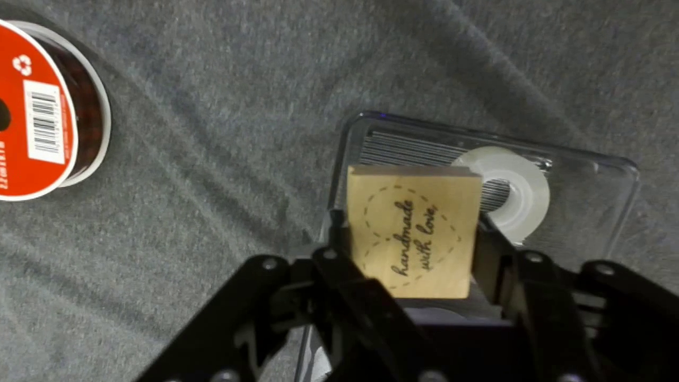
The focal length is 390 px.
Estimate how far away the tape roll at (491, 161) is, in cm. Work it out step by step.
Real size ≈ 5.6 cm
Opposite edges: (482, 147), (538, 226)
Apparent size = √((538 − 482)² + (226 − 147)²) = 97 px
Distance from the camera = focal length × real size / apparent size = 390 × 5.6 / 97 = 22.5 cm
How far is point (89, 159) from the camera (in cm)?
23.7
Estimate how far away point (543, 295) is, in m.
0.097
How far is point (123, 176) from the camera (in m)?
0.246
